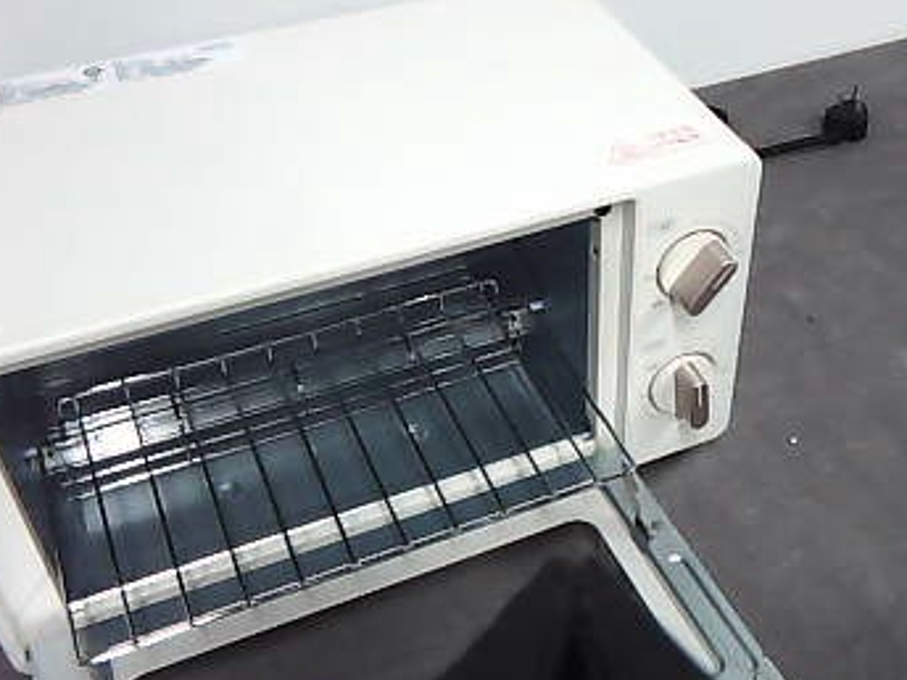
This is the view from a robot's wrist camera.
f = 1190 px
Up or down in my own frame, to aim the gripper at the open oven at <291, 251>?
down
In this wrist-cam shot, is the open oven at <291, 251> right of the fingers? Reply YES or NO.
NO
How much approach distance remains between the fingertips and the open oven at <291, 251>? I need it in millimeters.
346
